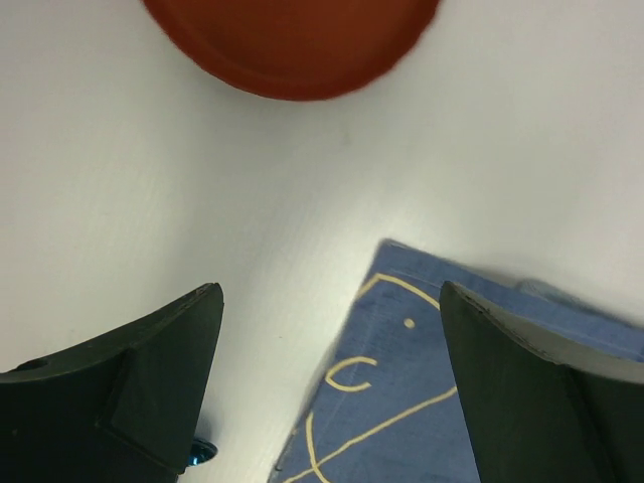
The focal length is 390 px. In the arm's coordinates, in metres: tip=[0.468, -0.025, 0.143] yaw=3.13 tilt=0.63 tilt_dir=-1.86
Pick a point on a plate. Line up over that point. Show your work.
Plate: pixel (292, 41)
Going straight down, the gripper lands at: (296, 225)
Gap right in the picture ≈ -0.001 m
Gap up in the picture ≈ 0.110 m
Picture right, in the arm's axes = (cos(yaw), sin(yaw)) = (cos(3.13), sin(3.13)) = (-1.000, 0.012)
Picture up, in the arm's axes = (-sin(yaw), cos(yaw)) = (-0.012, -1.000)
Move = gap right * picture right + gap up * picture up = -0.001 * (-1.000, 0.012) + 0.110 * (-0.012, -1.000) = (0.000, -0.110) m
New position = tip + move = (0.468, -0.025) + (0.000, -0.110) = (0.468, -0.135) m
Distance to move = sqrt(0.000^2 + (-0.110)^2) = 0.110 m
Lined up already (within 0.02 m)? 0.110 >= 0.02, so no
